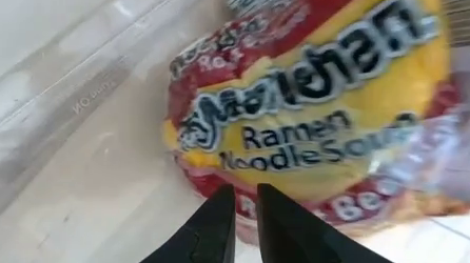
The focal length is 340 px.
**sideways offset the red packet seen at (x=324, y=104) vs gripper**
Right: 21 mm.

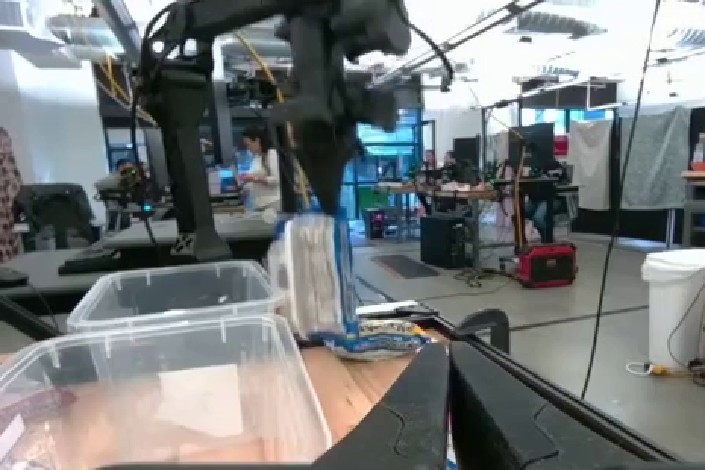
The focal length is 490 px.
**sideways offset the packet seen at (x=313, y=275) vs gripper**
Left: 100 mm.

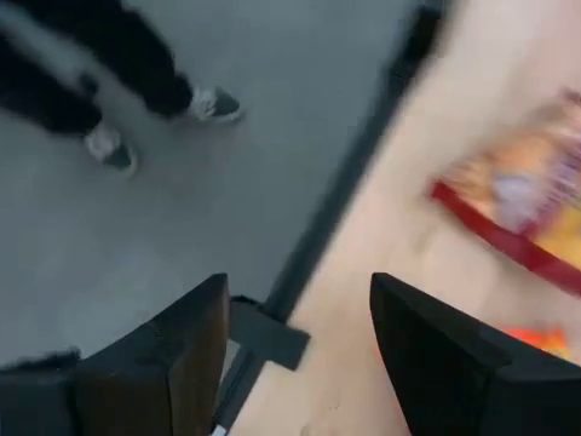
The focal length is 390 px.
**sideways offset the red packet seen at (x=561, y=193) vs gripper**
Right: 152 mm.

